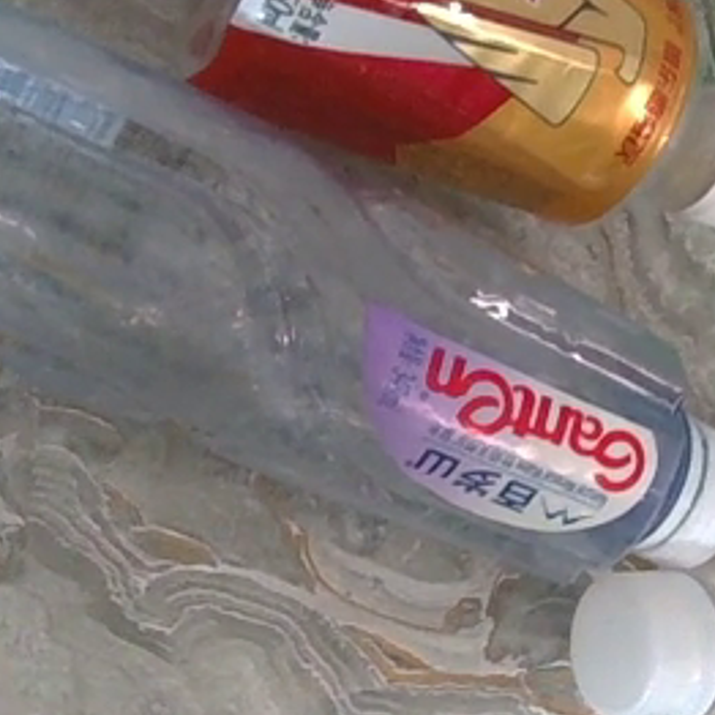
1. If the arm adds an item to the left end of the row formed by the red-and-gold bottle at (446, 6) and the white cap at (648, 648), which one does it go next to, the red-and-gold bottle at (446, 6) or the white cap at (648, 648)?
the red-and-gold bottle
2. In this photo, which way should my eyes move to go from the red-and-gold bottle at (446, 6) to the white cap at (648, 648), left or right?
right
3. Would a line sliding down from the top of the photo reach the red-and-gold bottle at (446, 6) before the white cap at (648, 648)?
yes
